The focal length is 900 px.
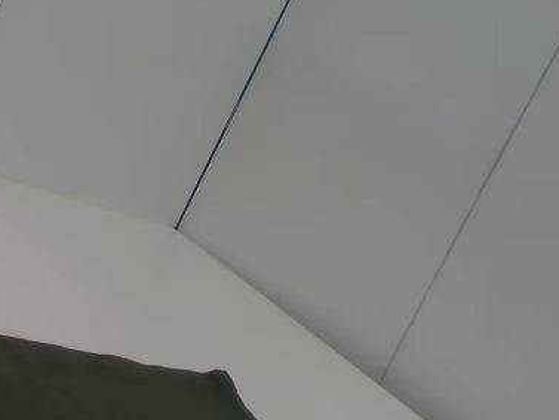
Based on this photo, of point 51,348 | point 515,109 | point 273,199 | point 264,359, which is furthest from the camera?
point 273,199

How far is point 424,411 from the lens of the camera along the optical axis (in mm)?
1051

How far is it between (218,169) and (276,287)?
0.648ft

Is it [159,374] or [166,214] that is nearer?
[159,374]

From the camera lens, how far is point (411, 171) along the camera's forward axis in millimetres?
1113

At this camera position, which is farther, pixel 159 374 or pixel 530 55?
pixel 530 55

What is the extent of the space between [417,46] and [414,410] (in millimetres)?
444

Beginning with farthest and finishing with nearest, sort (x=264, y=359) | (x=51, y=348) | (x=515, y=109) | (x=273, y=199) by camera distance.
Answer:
(x=273, y=199) > (x=515, y=109) > (x=264, y=359) > (x=51, y=348)

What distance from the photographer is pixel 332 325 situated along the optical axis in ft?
3.74

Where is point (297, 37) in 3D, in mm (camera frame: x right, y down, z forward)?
(24, -237, 1238)

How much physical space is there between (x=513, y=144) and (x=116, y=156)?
49.8cm

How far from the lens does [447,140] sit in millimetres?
1095

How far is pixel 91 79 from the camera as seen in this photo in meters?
1.09

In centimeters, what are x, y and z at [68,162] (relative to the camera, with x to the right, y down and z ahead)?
(-26.4, -6.0, 112.5)

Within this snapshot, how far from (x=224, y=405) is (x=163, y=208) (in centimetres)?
57.9

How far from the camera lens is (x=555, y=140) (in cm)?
102.1

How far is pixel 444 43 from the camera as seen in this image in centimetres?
111.8

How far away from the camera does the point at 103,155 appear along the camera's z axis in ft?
3.79

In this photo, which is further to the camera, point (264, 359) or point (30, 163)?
point (30, 163)

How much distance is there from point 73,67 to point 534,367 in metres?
0.63

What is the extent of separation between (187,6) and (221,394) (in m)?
0.58

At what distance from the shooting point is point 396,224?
1113 mm

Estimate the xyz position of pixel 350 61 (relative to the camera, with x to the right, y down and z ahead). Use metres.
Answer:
(0.094, -0.195, 1.186)
